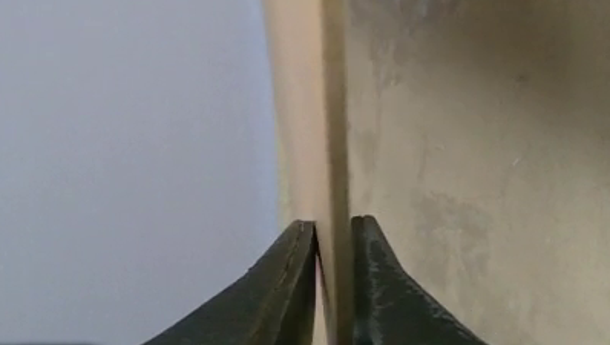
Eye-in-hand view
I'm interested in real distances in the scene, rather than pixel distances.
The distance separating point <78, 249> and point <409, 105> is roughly thirty-four centimetres.
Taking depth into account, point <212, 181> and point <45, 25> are twenty-one centimetres apart.
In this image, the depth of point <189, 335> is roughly nine centimetres.
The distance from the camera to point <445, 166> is forty-seven centimetres.
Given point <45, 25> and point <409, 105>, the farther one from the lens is point <45, 25>.
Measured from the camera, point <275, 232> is seventy-two centimetres away.
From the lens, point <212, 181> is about sixty-nine centimetres away.
